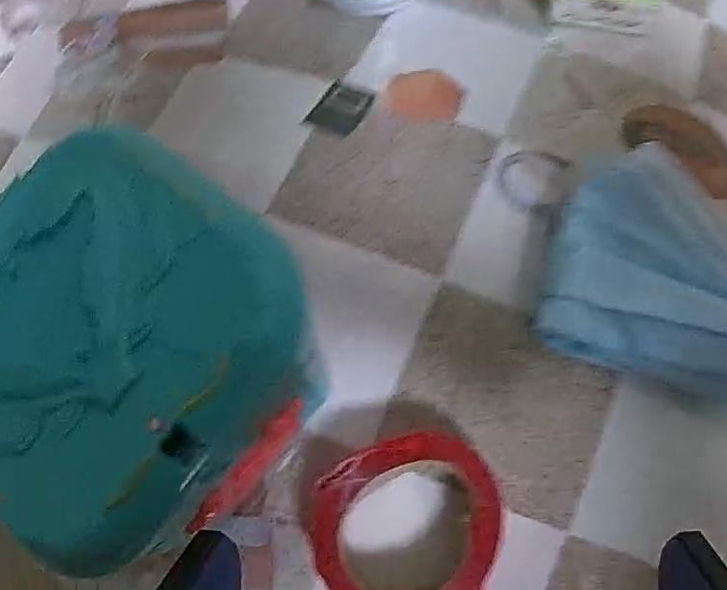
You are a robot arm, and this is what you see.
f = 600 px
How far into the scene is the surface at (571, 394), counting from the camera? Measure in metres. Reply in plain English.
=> The surface at (571, 394) sits 0.180 m from the camera.
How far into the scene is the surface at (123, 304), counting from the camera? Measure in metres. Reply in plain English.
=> The surface at (123, 304) sits 0.106 m from the camera.
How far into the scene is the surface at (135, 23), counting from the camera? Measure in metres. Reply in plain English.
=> The surface at (135, 23) sits 0.256 m from the camera.
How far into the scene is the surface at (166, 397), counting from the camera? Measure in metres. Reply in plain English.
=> The surface at (166, 397) sits 0.101 m from the camera.
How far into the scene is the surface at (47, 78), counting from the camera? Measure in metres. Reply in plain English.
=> The surface at (47, 78) sits 0.250 m from the camera.
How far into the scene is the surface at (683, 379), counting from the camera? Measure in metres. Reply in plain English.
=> The surface at (683, 379) sits 0.166 m from the camera.
